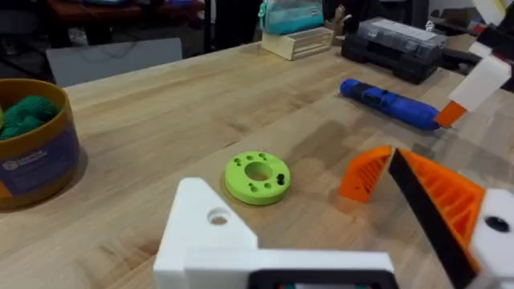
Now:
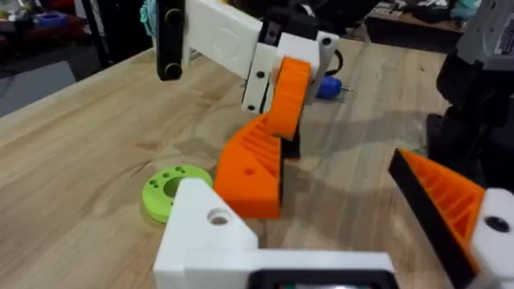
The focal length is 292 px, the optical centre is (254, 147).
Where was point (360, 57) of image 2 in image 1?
hidden
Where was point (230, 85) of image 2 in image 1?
[324, 93]
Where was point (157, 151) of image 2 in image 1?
[244, 134]
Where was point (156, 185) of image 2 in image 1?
[239, 164]
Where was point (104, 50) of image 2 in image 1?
[211, 35]
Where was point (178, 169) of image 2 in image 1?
[261, 156]
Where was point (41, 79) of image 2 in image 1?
[156, 49]
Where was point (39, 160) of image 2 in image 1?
[149, 115]
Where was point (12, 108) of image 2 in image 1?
[128, 68]
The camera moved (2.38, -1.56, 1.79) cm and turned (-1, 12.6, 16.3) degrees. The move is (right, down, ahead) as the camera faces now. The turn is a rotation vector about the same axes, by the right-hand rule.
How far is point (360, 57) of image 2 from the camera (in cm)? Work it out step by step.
Same point in image 1: hidden, so can't triangulate
Estimated depth ≈ 79.7 cm
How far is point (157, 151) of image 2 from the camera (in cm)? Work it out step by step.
Same point in image 1: (244, 134)
Lens distortion: small
With the camera's turn undone = (244, 134) rotated by (1, -12.6, -16.3) degrees = (175, 141)
Shift in x = 175 - 157 = 18 px
Pixels from centre = 175 - 254 = -79 px
Depth = (focal length * move right - pixels from centre * move ahead) / shift = (292 * 2.38 - (-79) * 1.79) / 18 = (694.96 - (-141.41)) / 18 = 836.37 / 18 = 46.5 cm
